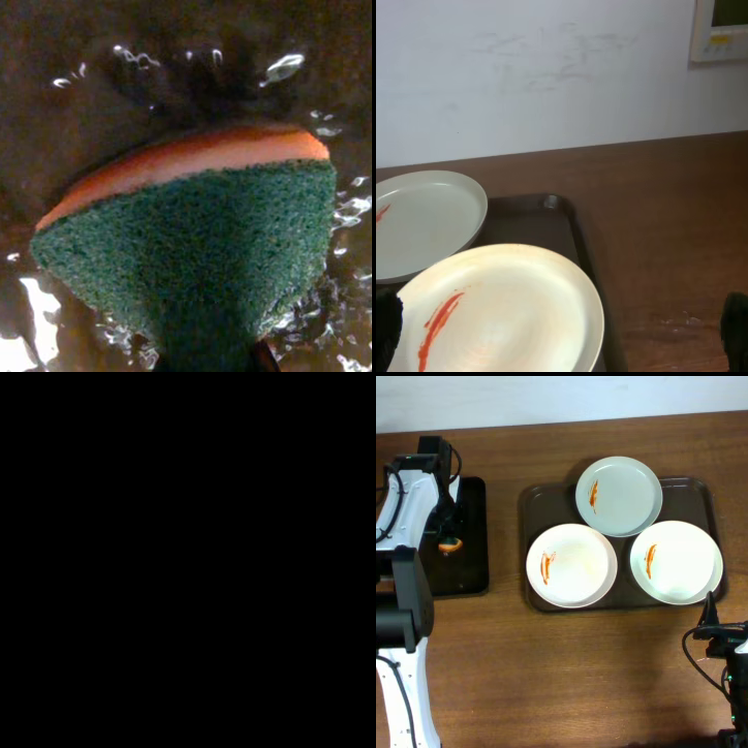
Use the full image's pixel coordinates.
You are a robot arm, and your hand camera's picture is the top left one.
- Exercise: find the lateral displacement from the fingertips to the sponge at (198,255). Report lengths in mm.
- Left: 3 millimeters
- In the camera on the hand, the sponge at (198,255) is how much up or down from the gripper center line, in mm?
- Up: 29 millimeters
